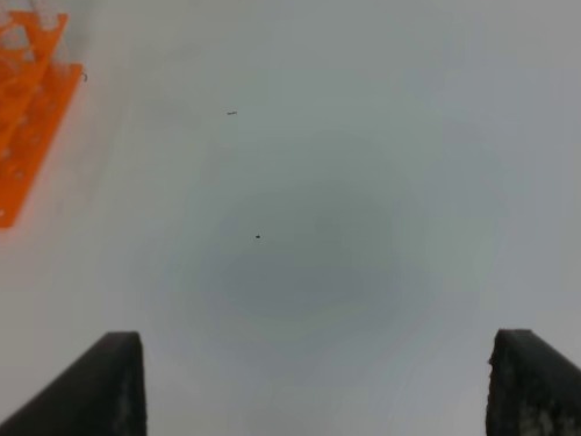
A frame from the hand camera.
1. how far away is point (457,45) from the camera in this shot
Measure in centimeters. Just the number.
58.7
2. how far away is point (497,431) from the camera in this shot
Measure in centimeters. Just the number.
12.8
3. how far away is point (1,414) from the camera in this shot
Measure in centimeters. Just the number.
9.1
4. how far away is point (267,104) from the camera in this shot
Measure in centimeters. Just the number.
53.9
5. how far away is point (373,433) from the camera in this shot
Measure in centimeters. Just the number.
37.4
6. how far away is point (363,104) from the camera in this shot
Measure in centimeters. Just the number.
54.0
7. Where along the depth axis is point (214,28), counting from the camera, in centimeters? Just the number.
60.0
8. Checking: how far is point (373,433) from point (267,104), in centimeters? Just the number.
26.5
